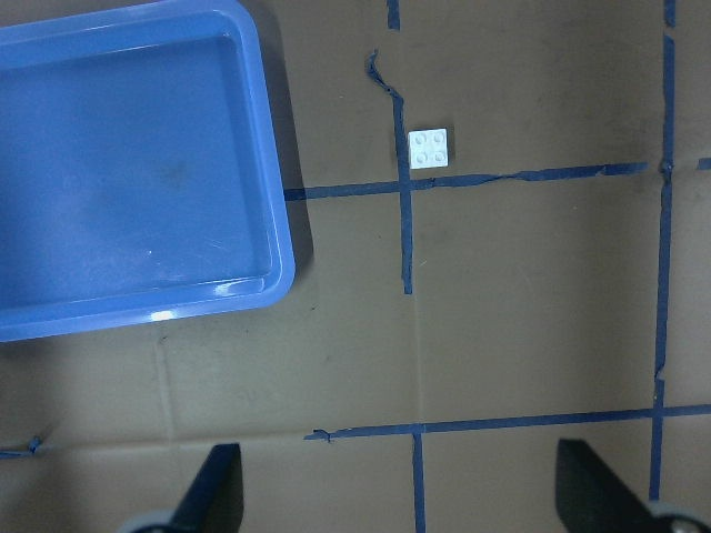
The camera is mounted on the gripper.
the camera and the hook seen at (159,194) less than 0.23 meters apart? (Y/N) There isn't a hook in this view.
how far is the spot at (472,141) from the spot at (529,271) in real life About 0.133 meters.
